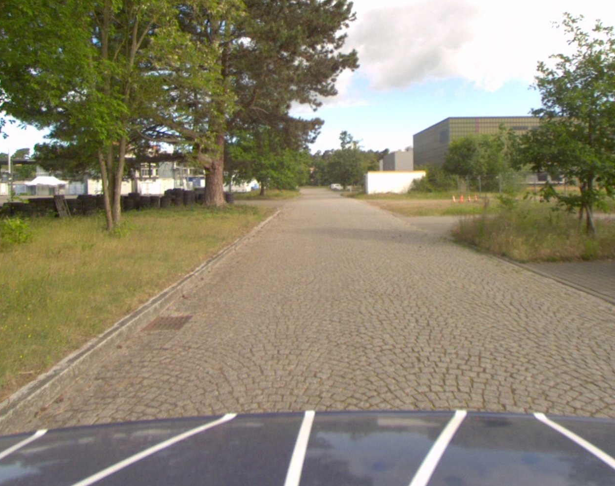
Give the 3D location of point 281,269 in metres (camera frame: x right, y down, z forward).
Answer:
(-0.51, 0.50, 9.18)

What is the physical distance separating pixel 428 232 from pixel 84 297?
38.8ft

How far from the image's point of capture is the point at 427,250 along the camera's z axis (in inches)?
445

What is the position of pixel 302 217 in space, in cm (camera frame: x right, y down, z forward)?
(-21, -130, 2207)

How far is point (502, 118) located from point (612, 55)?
5547 cm

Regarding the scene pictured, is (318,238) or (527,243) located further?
(318,238)

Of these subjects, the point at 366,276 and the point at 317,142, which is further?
the point at 317,142

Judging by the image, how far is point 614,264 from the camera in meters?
9.01

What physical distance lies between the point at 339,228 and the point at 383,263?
6.96 metres

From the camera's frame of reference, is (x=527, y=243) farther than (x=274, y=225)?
No

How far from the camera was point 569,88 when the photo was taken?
1012 cm

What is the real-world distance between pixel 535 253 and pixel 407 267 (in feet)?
10.1

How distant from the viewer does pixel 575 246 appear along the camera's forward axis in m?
9.75

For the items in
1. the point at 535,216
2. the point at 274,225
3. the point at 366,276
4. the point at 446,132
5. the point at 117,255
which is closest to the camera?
the point at 366,276

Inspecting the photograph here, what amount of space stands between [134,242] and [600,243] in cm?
1026

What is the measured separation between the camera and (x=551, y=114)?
1061 centimetres

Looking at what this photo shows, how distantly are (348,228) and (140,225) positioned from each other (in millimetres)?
7274

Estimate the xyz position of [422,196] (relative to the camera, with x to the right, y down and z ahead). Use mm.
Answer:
(11266, -4607, 43121)

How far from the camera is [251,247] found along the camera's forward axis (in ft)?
41.4

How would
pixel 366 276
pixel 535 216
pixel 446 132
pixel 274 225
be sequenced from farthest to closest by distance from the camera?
1. pixel 446 132
2. pixel 274 225
3. pixel 535 216
4. pixel 366 276

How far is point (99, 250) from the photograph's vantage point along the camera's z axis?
9444 mm

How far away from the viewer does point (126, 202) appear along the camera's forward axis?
2560 centimetres

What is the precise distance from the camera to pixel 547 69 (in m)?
10.2
